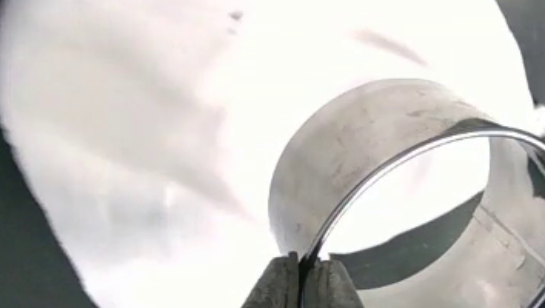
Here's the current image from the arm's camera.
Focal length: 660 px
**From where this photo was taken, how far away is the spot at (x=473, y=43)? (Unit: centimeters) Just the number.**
18.5

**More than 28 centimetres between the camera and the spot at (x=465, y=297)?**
No

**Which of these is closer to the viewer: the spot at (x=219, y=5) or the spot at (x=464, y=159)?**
spot at (x=219, y=5)

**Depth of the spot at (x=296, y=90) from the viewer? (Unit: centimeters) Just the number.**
18.4

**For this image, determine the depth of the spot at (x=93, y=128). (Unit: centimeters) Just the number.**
18.2

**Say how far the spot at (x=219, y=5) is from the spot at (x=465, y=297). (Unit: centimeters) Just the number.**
10.3

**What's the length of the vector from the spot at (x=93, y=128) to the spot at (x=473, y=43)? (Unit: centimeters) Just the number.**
10.8

